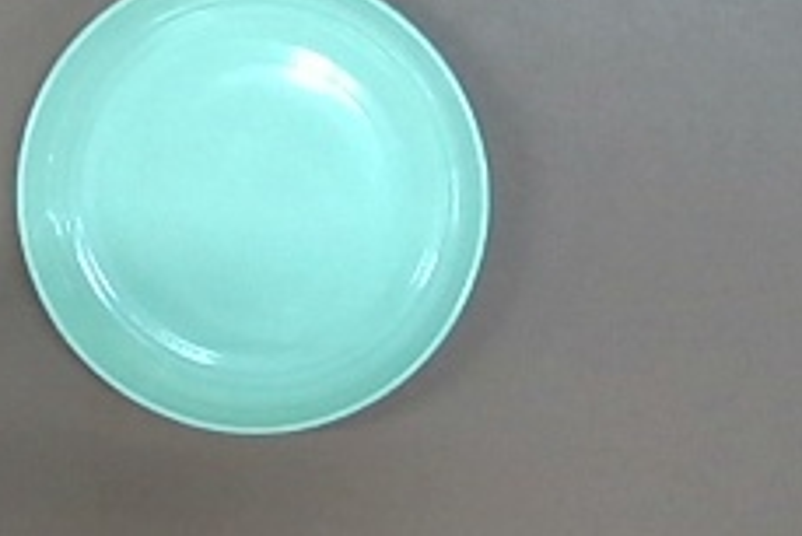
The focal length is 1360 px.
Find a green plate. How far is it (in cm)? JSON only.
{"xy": [253, 180], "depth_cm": 58.8}
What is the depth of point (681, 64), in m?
0.574
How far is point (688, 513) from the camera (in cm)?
60.7
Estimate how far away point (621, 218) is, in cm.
58.6
